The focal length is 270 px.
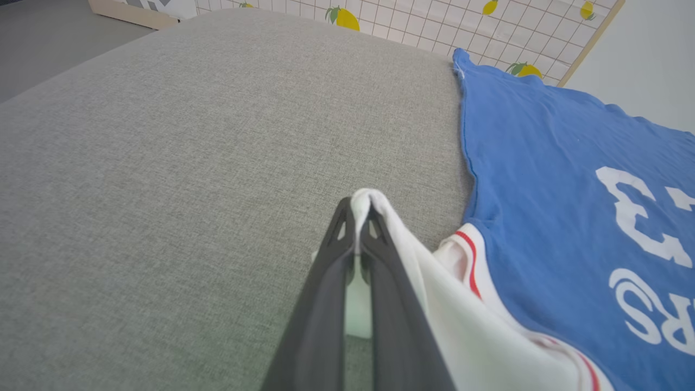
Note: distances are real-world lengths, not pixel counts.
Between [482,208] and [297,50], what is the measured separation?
247 mm

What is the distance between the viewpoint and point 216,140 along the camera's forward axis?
7.25 inches

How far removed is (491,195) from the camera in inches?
6.65

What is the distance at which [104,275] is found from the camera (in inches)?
4.87

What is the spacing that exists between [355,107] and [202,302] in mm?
179

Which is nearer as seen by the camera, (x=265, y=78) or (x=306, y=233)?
(x=306, y=233)

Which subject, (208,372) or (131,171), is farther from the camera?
(131,171)

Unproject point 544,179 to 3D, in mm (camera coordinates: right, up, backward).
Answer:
(153, 4, -198)

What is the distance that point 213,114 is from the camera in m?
0.201

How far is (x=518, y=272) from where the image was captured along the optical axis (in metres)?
0.137

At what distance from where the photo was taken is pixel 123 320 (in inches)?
4.50

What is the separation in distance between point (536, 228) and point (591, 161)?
0.403 ft

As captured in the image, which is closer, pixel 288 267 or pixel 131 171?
pixel 288 267

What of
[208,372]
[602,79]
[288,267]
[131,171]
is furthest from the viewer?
[602,79]

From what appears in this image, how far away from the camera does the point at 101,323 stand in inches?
4.43

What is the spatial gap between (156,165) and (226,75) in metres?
0.116

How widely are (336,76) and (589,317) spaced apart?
25.8 cm

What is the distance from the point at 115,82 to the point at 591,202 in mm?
396

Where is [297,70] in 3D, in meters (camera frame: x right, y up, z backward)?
(-0.047, 0.113, -0.259)

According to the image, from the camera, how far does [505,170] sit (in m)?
0.193

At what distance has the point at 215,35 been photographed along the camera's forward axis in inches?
11.75

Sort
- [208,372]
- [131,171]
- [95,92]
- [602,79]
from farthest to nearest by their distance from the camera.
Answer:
[602,79], [95,92], [131,171], [208,372]

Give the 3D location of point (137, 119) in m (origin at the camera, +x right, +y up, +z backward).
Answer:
(-0.152, 0.048, -0.189)
